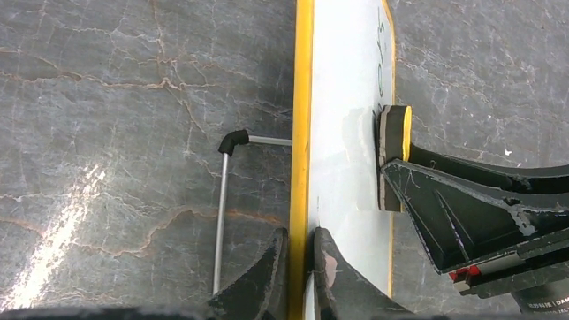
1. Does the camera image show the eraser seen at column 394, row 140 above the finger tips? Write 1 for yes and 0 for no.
1
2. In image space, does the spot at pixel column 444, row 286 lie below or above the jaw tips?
below
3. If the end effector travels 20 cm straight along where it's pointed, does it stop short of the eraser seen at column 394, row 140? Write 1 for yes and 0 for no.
0
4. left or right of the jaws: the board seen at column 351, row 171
right
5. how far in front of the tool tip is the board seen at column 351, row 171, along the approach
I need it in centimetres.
about 5.4 cm
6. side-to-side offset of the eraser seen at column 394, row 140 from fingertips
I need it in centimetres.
6.1 cm to the right
